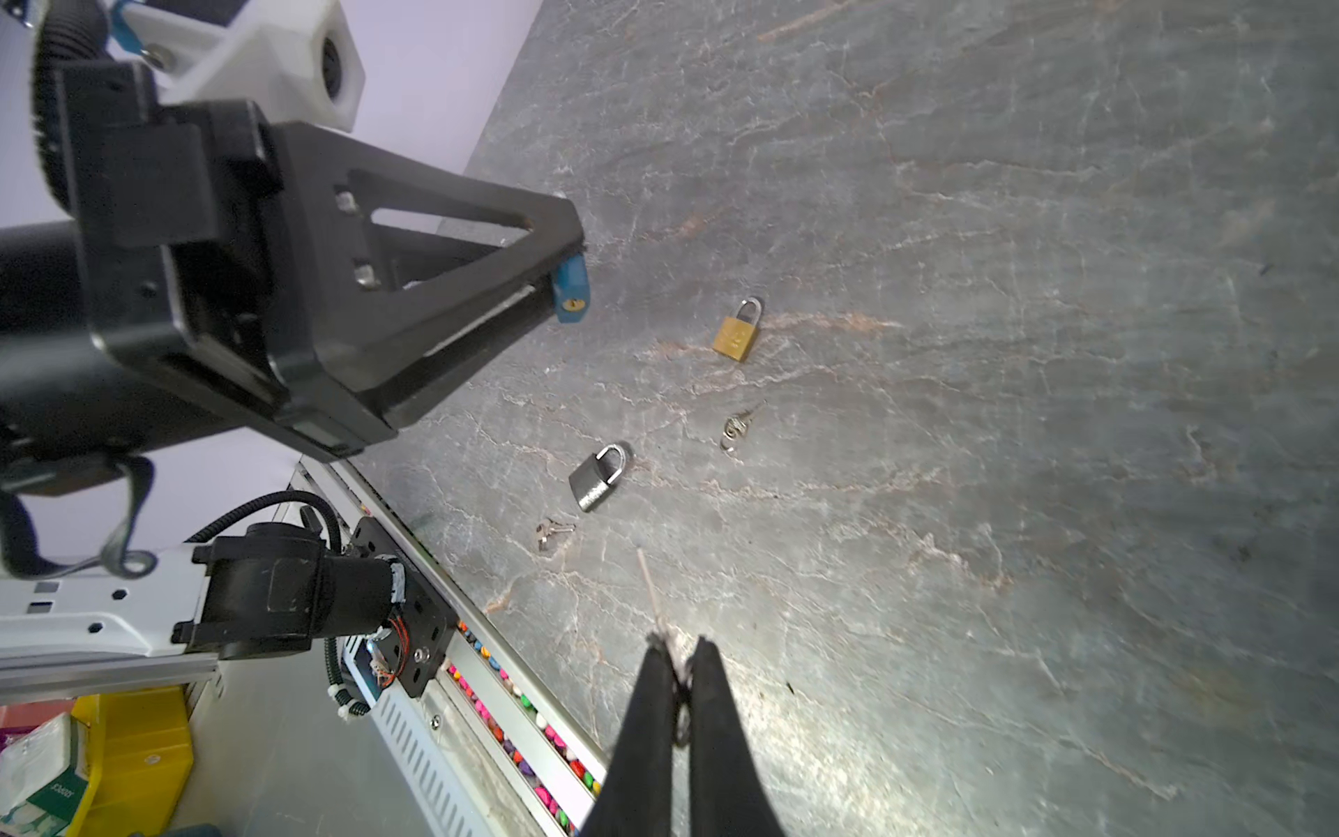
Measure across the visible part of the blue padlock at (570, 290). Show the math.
Actual size ≈ 2.1 cm
Endpoints: (568, 258), (574, 323)
Size in pixels = √((574 − 568)² + (323 − 258)²) = 65 px
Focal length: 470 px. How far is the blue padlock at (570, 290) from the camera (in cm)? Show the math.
Distance from the camera = focal length × actual size ÷ size in pixels = 470 × 2.1 ÷ 65 = 15.2 cm
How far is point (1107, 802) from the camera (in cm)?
18.3
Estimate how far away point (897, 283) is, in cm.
28.1
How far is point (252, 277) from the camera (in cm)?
10.5
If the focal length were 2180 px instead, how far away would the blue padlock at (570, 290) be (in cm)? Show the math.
Distance from the camera = focal length × actual size ÷ size in pixels = 2180 × 2.1 ÷ 65 = 70.4 cm
